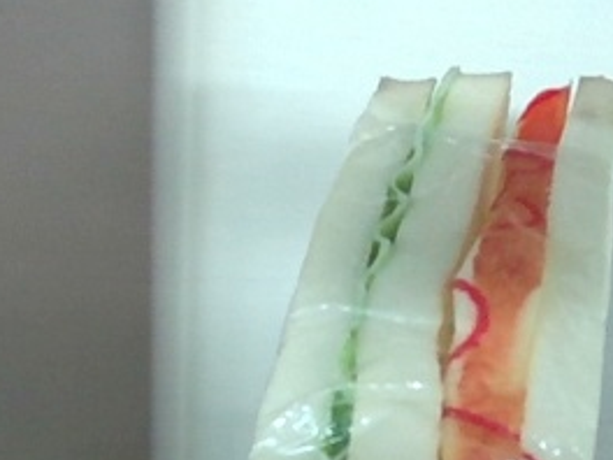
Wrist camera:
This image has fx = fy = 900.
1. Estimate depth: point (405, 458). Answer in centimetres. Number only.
10
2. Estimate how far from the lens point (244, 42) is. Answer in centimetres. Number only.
27
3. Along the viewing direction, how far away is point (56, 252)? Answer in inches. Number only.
12
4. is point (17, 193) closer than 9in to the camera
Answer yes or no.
No
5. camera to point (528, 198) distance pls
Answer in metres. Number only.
0.12
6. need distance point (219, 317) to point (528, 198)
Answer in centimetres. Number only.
18
